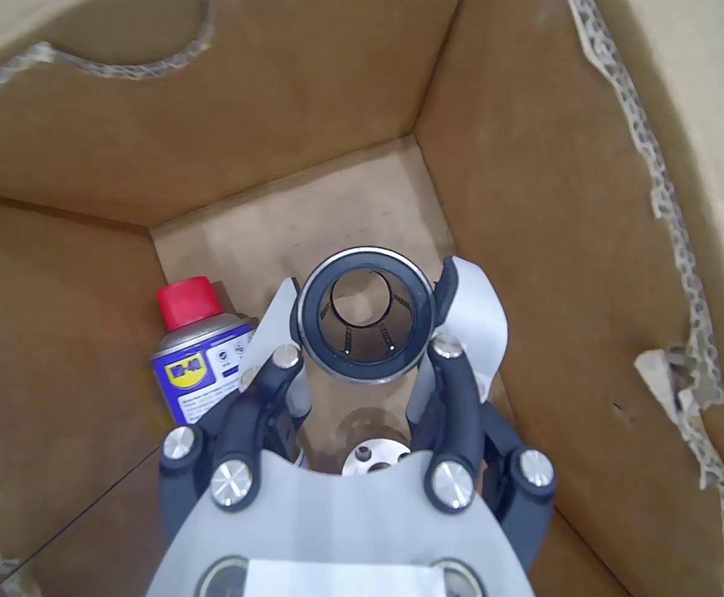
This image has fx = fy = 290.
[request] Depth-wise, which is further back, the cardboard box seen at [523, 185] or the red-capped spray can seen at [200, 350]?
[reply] red-capped spray can
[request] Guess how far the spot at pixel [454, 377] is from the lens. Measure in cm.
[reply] 7.6
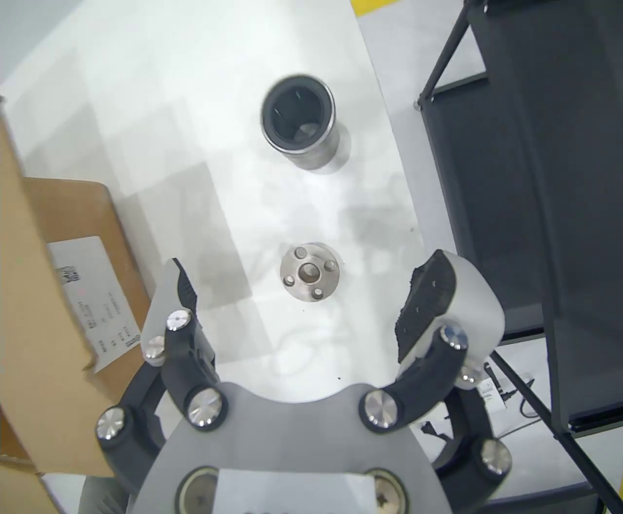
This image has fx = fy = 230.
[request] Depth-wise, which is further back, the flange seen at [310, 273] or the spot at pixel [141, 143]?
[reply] spot at pixel [141, 143]
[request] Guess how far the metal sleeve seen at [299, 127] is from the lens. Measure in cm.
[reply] 19.3
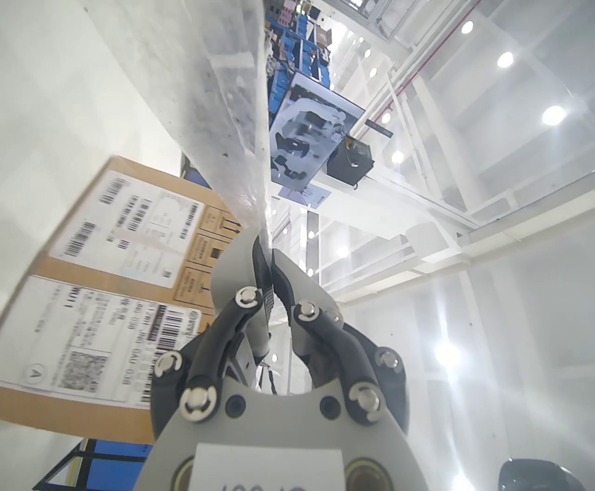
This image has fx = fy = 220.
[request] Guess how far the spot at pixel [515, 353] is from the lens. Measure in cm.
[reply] 293.3
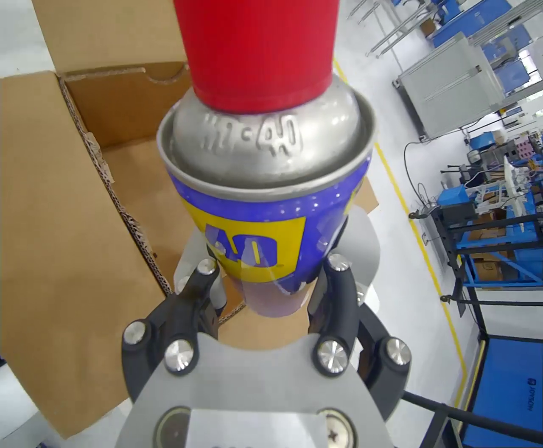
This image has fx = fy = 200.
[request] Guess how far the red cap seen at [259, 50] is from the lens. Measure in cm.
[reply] 4.0
